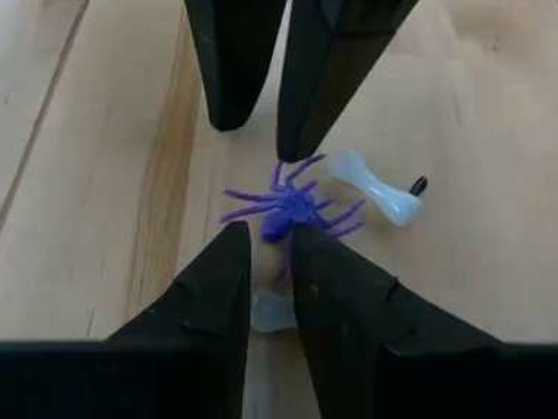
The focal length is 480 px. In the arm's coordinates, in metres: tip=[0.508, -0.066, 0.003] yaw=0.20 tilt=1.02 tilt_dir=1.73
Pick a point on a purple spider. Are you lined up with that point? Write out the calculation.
Purple spider: at (291, 206)
Where the gripper would land if it went straight down: (269, 255)
Error right in the picture ≈ 0.006 m
Error up in the picture ≈ 0.012 m
Picture right, in the arm's axes = (cos(yaw), sin(yaw)) = (cos(0.20), sin(0.20)) = (0.980, 0.199)
Picture up, in the arm's axes = (-sin(yaw), cos(yaw)) = (-0.199, 0.980)
Move = error right × picture right + error up × picture up = 0.006 × (0.980, 0.199) + 0.012 × (-0.199, 0.980) = (0.003, 0.013) m
Target = tip + move = (0.508, -0.066) + (0.003, 0.013) = (0.511, -0.053) m
Distance to move = √(0.003² + 0.013²) = 0.013 m
Lined up (within 0.02 m)? 0.013 < 0.02, so yes
